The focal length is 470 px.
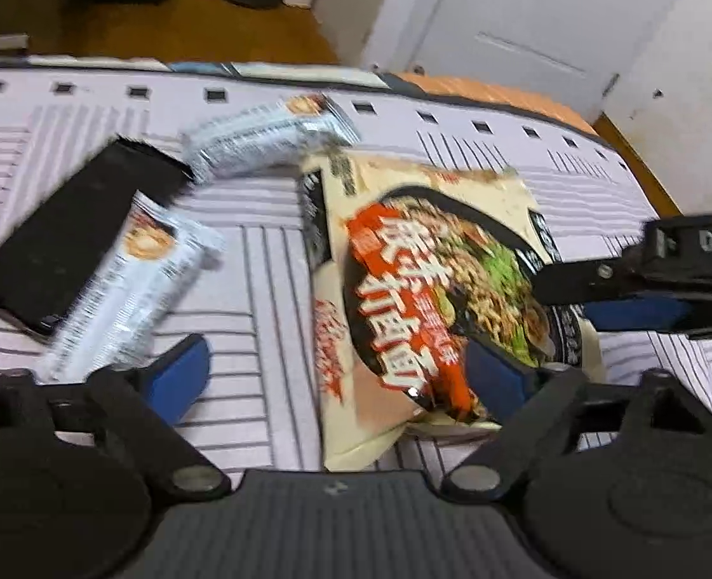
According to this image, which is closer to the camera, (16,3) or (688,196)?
(16,3)

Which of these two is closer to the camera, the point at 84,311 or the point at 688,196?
the point at 84,311

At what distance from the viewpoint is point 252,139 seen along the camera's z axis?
0.790ft

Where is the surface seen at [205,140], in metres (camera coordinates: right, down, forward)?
(-0.081, -0.079, 0.238)

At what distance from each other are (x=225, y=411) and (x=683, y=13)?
177.4 cm

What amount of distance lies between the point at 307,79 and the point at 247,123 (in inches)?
5.48

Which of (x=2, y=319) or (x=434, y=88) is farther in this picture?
(x=434, y=88)

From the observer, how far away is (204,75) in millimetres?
315

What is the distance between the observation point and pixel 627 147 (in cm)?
147.6

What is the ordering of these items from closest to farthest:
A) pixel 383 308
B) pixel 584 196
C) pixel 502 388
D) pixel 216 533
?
pixel 216 533, pixel 502 388, pixel 383 308, pixel 584 196

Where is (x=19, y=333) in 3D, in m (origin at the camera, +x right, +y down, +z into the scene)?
(-0.143, 0.024, 0.167)

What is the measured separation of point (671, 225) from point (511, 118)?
0.31 metres

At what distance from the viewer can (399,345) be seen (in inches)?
7.44

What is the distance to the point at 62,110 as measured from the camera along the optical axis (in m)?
0.25

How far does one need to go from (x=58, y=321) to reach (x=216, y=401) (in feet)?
0.24

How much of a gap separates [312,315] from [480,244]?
87mm

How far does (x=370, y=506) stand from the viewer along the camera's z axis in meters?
0.06

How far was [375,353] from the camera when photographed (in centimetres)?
19.0

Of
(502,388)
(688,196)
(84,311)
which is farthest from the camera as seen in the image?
(688,196)

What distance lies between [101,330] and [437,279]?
14.0 cm

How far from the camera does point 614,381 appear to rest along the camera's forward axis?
256 millimetres

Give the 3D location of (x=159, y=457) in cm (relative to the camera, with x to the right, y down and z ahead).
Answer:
(-3.0, 2.7, 6.6)

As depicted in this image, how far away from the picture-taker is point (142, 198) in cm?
19.9
